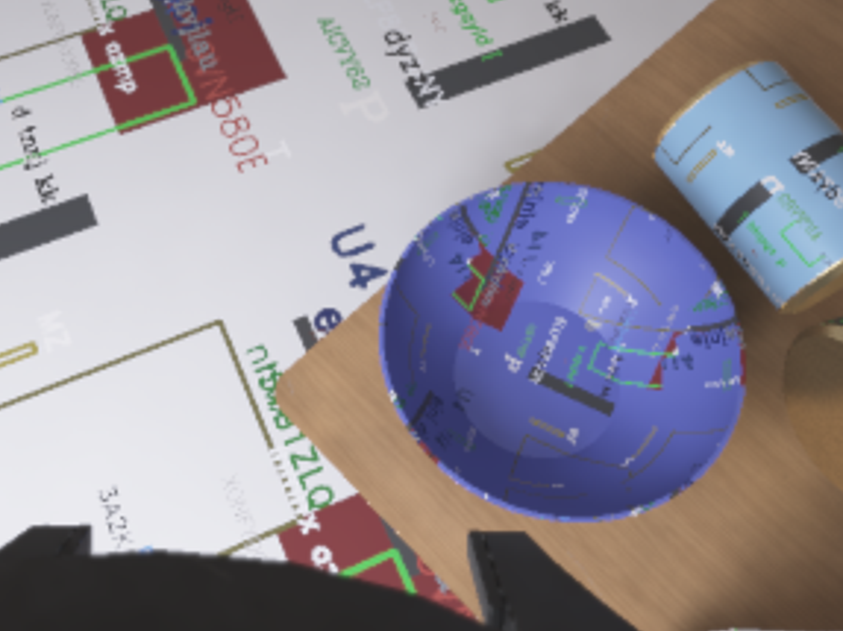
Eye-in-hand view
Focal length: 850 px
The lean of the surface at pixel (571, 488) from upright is 41 degrees.
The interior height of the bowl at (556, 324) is 2.0 inches.
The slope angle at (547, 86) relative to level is 0 degrees.
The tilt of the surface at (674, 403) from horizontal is 49 degrees.
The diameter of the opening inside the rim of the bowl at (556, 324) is 6.1 inches.
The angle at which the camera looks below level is 66 degrees.
